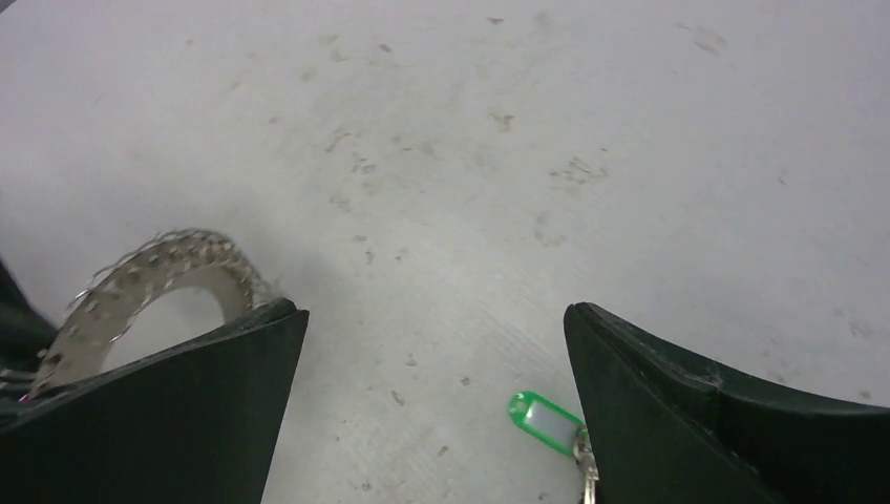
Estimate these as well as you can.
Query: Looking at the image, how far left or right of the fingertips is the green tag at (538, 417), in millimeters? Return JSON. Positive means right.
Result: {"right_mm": 61}
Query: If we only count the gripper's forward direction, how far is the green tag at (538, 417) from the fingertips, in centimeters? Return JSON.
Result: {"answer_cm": 1.7}
